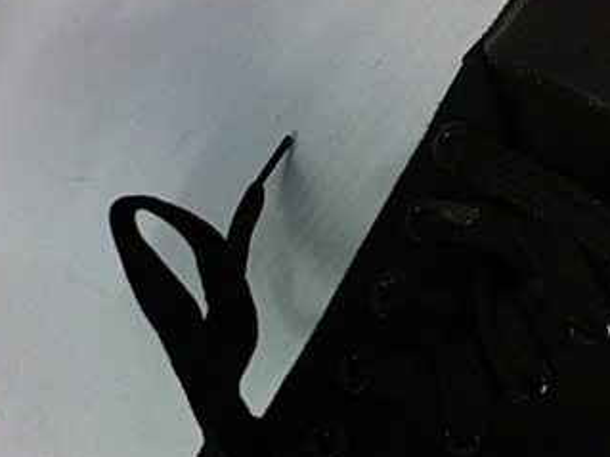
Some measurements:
[request] The point at 605,369 or the point at 419,44, farther from camera?
[reply] the point at 419,44
[request] Under 400mm from the camera, the point at 335,77?
[reply] yep
[request] Work out how far the point at 54,190 is from the point at 178,444.
[reply] 147mm
[request] Camera distance of the point at 593,243?
[reply] 109mm
[request] What margin of depth does the point at 54,190 have over the point at 178,444?
[reply] 81mm
[request] How far is the point at 8,289 from me, looking through this camera?
[reply] 320mm
